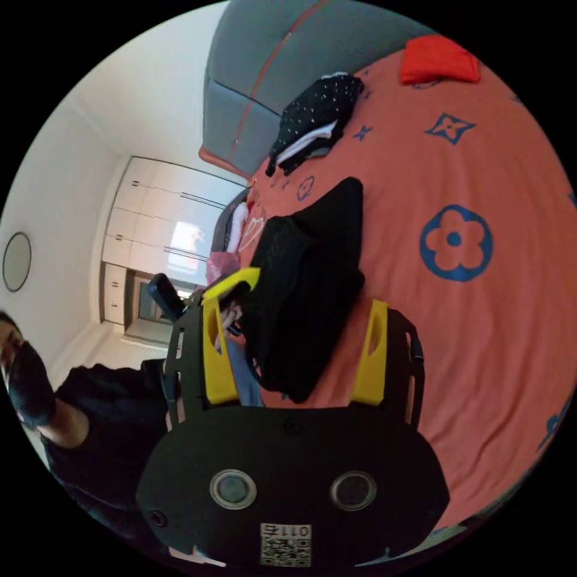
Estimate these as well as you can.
Operator: how much deeper in the frame is the spot at pixel (x=154, y=261) than the spot at pixel (x=418, y=195)
Give it in m. Leave out the unit.
Robot: 1.94
Operator: Am I right that the spot at pixel (x=177, y=252) is closer to the camera than the spot at pixel (x=294, y=205), or not?
Robot: no
Operator: please estimate depth for the spot at pixel (x=283, y=155)
Give it in m. Leave out the unit.
Robot: 0.40
Operator: The spot at pixel (x=175, y=222) closer than 1 metre to the lens?
Robot: no
Operator: The spot at pixel (x=294, y=205) from the spot at pixel (x=177, y=252), distance? Give it in m. Leave out the unit.
Robot: 2.52
